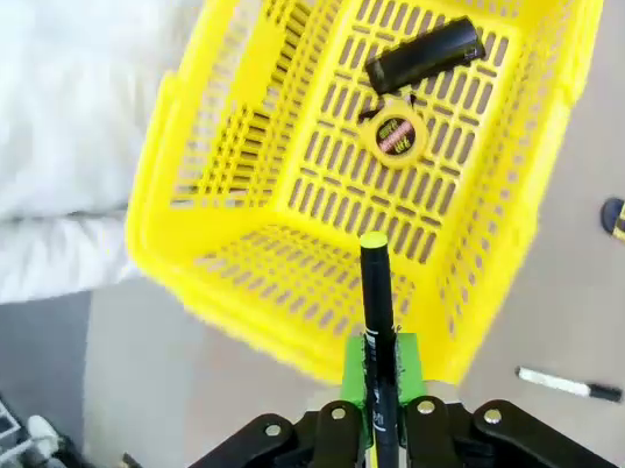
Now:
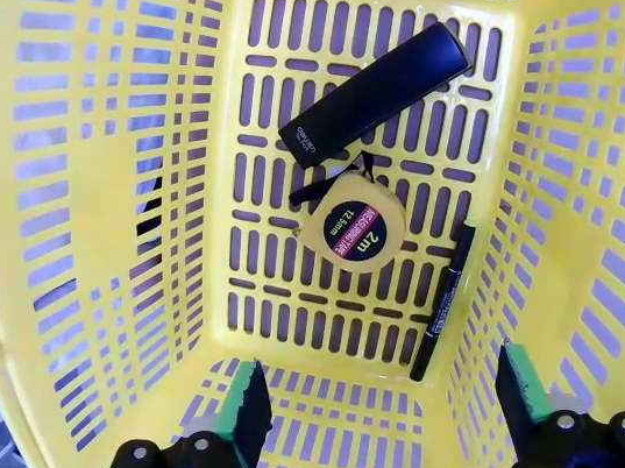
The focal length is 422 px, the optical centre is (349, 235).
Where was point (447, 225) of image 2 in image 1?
[456, 152]
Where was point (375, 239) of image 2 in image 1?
[408, 145]
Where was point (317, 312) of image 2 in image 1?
[355, 202]
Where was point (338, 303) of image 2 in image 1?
[372, 197]
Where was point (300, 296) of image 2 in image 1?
[347, 188]
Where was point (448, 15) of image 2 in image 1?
[477, 24]
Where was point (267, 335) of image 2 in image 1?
[314, 216]
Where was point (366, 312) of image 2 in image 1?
[390, 208]
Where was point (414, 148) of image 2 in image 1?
[443, 98]
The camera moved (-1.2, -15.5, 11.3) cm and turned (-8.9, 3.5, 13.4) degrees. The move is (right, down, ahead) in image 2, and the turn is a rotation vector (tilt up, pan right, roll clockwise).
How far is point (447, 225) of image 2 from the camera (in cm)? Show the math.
In image 1: (456, 152)
Lens distortion: small
With the camera's turn undone = (456, 152) rotated by (8.9, -3.5, -13.4) degrees = (403, 62)
Shift in y = 62 - 225 = -163 px
Pixels from centre = 62 - 235 = -173 px
Depth = (focal length * move down - pixels from centre * move ahead) / shift = (422 * (-15.5) - (-173) * 11.3) / (-163) = (-6541 - (-1954.9)) / (-163) = -4586.1 / (-163) = 28.1 cm
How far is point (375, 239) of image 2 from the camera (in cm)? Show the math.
In image 1: (408, 145)
Lens distortion: small
With the camera's turn undone = (408, 145) rotated by (8.9, -3.5, -13.4) degrees = (353, 66)
Shift in y = 66 - 239 = -173 px
Pixels from centre = 66 - 235 = -169 px
Depth = (focal length * move down - pixels from centre * move ahead) / shift = (422 * (-15.5) - (-169) * 11.3) / (-173) = (-6541 - (-1909.7)) / (-173) = -4631.3 / (-173) = 26.8 cm
